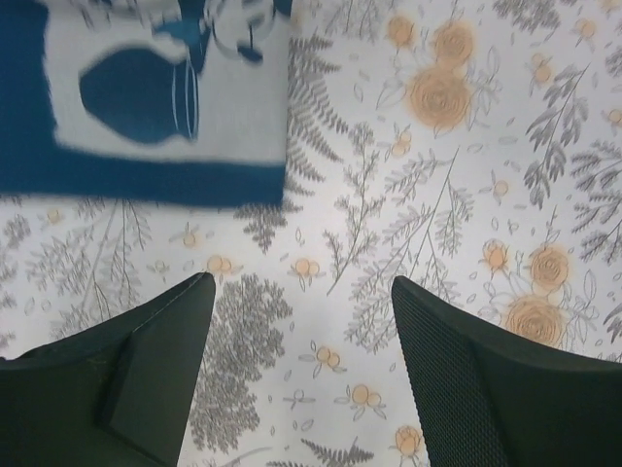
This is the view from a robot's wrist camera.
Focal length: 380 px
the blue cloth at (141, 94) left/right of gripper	left
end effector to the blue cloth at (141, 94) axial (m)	0.162
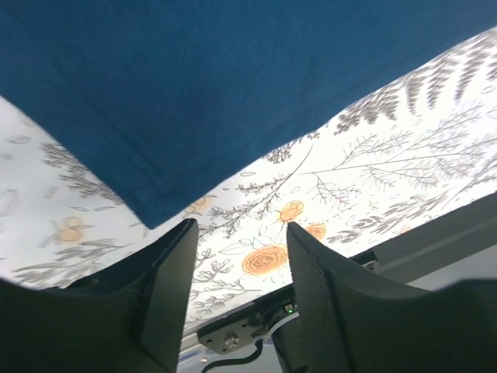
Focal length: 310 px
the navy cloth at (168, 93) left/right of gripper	left
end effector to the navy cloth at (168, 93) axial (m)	0.035
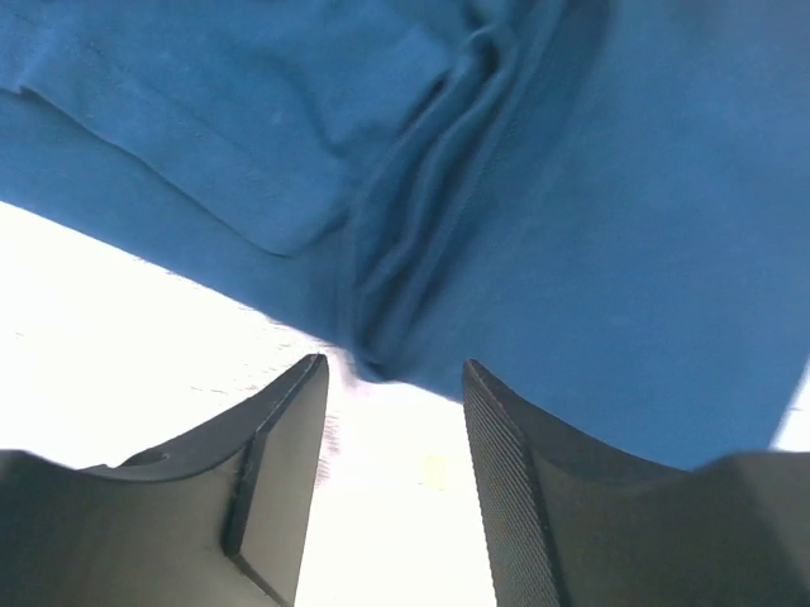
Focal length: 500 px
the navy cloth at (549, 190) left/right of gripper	right
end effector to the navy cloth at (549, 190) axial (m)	0.081
